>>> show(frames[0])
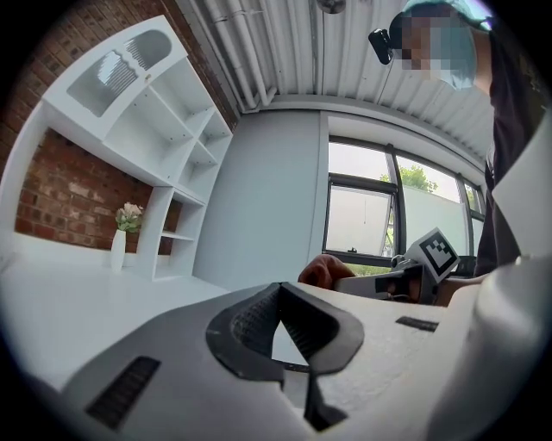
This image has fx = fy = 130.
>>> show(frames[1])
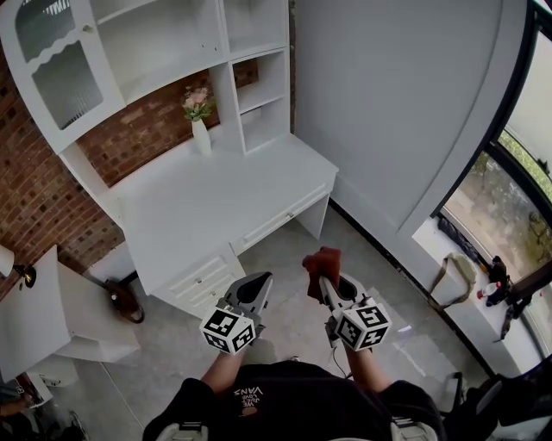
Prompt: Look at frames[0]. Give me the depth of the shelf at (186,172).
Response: 86.9 cm

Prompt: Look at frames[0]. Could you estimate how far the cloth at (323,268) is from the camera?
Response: 17.7 cm

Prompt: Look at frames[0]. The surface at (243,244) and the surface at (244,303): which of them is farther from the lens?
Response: the surface at (243,244)

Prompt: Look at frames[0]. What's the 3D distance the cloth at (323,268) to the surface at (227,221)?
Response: 110.7 cm

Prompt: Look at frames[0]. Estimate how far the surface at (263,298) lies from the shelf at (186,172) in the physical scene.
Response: 114.4 cm

